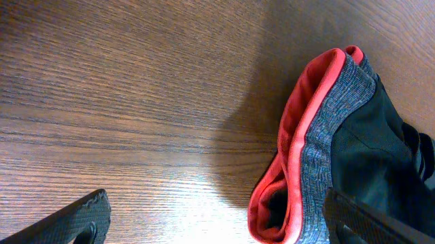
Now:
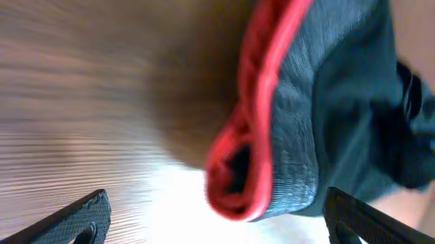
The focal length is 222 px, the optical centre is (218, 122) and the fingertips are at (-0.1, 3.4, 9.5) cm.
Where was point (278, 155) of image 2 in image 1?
[306, 198]
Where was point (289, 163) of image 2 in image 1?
[315, 205]
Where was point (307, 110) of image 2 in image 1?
[327, 166]
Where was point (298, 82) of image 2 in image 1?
[319, 145]
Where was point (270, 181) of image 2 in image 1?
[301, 218]
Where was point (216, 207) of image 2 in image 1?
[257, 237]
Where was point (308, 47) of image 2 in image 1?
[326, 122]
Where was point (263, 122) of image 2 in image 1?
[294, 173]
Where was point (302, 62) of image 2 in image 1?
[322, 132]
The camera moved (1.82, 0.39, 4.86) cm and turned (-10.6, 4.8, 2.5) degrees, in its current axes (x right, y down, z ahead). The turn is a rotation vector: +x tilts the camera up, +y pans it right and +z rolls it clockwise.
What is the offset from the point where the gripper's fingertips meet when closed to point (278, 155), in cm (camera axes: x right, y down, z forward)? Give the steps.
In image 1: (306, 198)
Lens distortion: small
Without the rotation = (306, 198) rotated by (10.6, -4.8, -2.5) degrees = (284, 150)
Disparity in x = 284 - 278 = 6 px, too small to triangulate
Depth ≈ 10.9 cm
Right of the camera = (x - centre x) × depth / focal length = (278 - 218) × 10.9 / 222 = 2.9 cm
Down from the camera = (y - centre y) × depth / focal length = (155 - 122) × 10.9 / 222 = 1.6 cm
Offset = (right, down, depth) - fingertips = (2.9, 1.6, 10.9) - (-0.1, 3.4, 9.5) = (3.0, -1.8, 1.4) cm
Is that point where the fingertips would close? no
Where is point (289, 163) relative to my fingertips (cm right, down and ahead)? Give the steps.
In image 1: (315, 205)
Lens distortion: small
Without the rotation = (315, 205) rotated by (10.6, -4.8, -2.5) degrees = (292, 155)
Disparity in y = 155 - 163 = -8 px, too small to triangulate
Depth ≈ 11.4 cm
Right of the camera = (x - centre x) × depth / focal length = (289 - 218) × 11.4 / 222 = 3.6 cm
Down from the camera = (y - centre y) × depth / focal length = (163 - 122) × 11.4 / 222 = 2.1 cm
Offset = (right, down, depth) - fingertips = (3.6, 2.1, 11.4) - (-0.1, 3.4, 9.5) = (3.7, -1.3, 1.9) cm
Is that point where the fingertips would close? no
